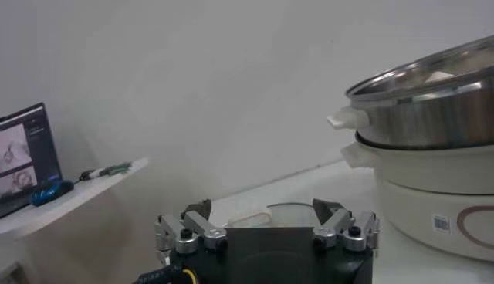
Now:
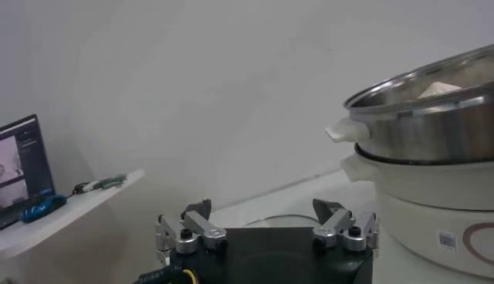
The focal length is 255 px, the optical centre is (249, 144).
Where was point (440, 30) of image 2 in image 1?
[445, 21]
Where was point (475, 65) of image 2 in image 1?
[477, 55]
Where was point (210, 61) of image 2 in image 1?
[214, 51]
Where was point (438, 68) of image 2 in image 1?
[439, 58]
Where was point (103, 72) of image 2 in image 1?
[108, 61]
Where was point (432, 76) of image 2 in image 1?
[434, 66]
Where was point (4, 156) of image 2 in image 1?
[12, 143]
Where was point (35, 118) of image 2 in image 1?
[42, 106]
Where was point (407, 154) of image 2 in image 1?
[405, 140]
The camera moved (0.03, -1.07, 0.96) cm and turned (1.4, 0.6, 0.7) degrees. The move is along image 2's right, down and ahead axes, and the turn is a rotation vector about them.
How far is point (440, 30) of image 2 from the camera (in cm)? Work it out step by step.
Same point in image 1: (445, 21)
Lens distortion: small
Without the rotation = (445, 21) rotated by (-1.4, -0.6, -0.7) degrees = (437, 27)
Shift in x = 437 - 440 = -3 px, too small to triangulate
Depth by eye ~ 62.7 cm
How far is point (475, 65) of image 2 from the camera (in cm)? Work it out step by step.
Same point in image 1: (477, 55)
Lens distortion: small
Without the rotation = (477, 55) rotated by (-1.4, -0.6, -0.7) degrees = (469, 60)
Shift in x = 469 - 475 = -6 px, too small to triangulate
Depth by eye ~ 41.7 cm
